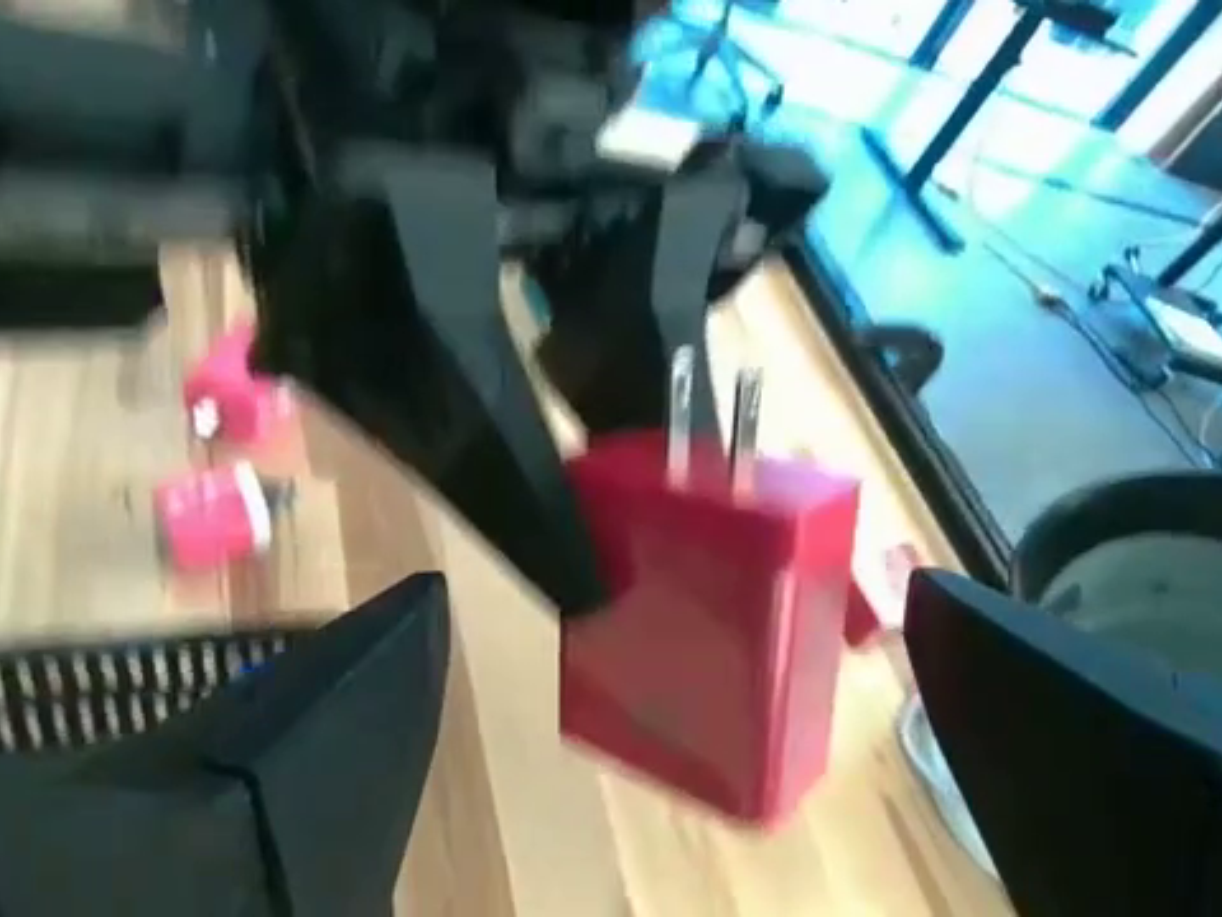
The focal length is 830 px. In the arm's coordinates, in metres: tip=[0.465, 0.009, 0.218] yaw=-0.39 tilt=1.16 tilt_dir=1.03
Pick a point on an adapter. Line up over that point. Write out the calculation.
Adapter: pixel (709, 620)
Where the gripper would land: below the image
Gap right in the image ≈ 0.009 m
Gap up in the image ≈ 0.007 m
Image right, in the arm's axes = (cos(yaw), sin(yaw)) = (cos(-0.39), sin(-0.39)) = (0.925, -0.380)
Image up, in the arm's axes = (-sin(yaw), cos(yaw)) = (0.380, 0.925)
Move = gap right · image right + gap up · image up = 0.009 · (0.925, -0.380) + 0.007 · (0.380, 0.925) = (0.011, 0.003) m
New position = tip + move = (0.465, 0.009) + (0.011, 0.003) = (0.476, 0.012) m
Length of the move = √(0.011² + 0.003²) = 0.011 m
Lined up before moving (within 0.02 m)? 0.011 < 0.02, so yes
